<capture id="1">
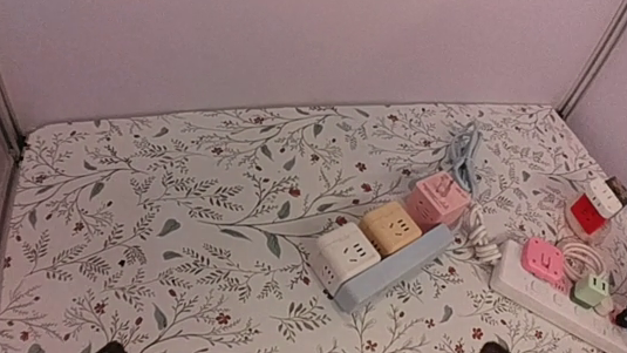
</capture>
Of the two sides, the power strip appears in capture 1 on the right.
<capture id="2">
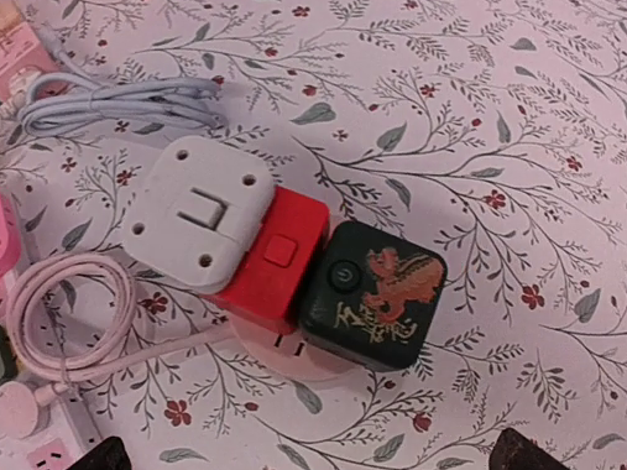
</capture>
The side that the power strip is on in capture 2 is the left.
